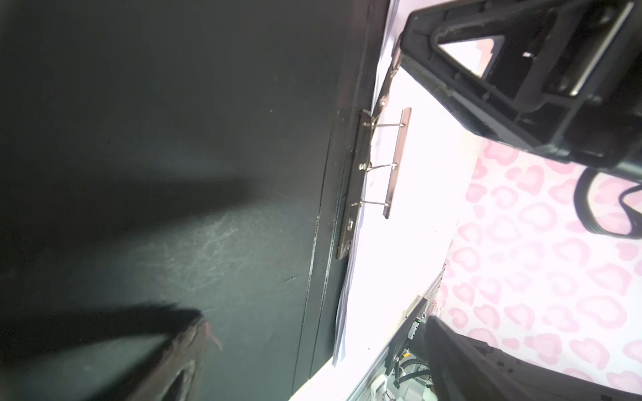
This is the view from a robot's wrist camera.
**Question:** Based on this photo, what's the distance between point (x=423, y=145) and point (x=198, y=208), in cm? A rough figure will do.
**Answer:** 23 cm

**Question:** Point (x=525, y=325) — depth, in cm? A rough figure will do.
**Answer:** 61 cm

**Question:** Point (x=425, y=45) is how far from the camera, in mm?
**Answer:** 114 mm

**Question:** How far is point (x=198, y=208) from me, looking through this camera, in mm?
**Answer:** 79 mm

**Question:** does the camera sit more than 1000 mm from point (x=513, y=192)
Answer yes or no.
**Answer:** no

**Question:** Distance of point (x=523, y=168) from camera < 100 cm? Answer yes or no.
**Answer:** yes

